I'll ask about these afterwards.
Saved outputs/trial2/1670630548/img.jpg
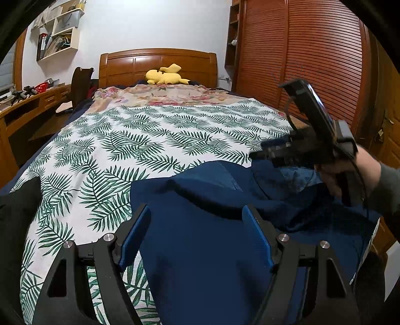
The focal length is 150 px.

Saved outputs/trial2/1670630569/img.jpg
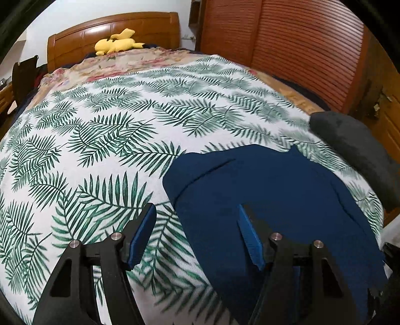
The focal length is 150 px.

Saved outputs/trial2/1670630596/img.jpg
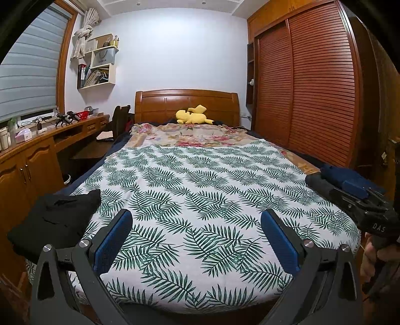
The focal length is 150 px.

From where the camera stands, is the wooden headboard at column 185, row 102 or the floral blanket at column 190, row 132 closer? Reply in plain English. The floral blanket, it seems.
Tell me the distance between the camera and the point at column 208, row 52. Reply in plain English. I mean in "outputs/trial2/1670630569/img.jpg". Around 103.6 cm.
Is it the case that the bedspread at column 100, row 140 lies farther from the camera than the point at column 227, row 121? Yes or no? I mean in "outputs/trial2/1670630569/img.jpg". no
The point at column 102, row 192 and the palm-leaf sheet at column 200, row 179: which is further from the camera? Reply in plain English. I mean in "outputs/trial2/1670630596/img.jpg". The palm-leaf sheet at column 200, row 179 lies farther out.
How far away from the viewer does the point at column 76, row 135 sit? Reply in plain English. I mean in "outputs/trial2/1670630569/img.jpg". The camera is 23.9 cm from the point at column 76, row 135.
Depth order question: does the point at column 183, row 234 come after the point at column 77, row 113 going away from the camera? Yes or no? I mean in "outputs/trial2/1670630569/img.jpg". no
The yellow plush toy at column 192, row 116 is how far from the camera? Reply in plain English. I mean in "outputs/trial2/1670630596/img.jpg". The depth is 172.6 cm.
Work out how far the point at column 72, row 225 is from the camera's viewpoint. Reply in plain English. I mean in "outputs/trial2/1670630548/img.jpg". That's 17.0 cm.
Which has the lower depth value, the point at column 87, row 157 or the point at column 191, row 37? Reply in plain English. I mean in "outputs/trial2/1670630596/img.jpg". The point at column 87, row 157 is closest.
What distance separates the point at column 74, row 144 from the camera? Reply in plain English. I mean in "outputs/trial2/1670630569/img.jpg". The point at column 74, row 144 sits about 22.0 cm away.
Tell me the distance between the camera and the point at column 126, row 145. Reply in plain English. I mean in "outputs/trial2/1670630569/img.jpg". 23.1 cm from the camera.
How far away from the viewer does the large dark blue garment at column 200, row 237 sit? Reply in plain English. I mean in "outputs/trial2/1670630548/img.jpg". Around 18.4 cm.
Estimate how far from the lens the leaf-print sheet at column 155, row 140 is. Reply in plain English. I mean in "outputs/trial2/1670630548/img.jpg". Looks like 43.7 cm.
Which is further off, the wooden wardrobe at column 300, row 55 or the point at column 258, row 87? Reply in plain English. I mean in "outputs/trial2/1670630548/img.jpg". The point at column 258, row 87 is further.
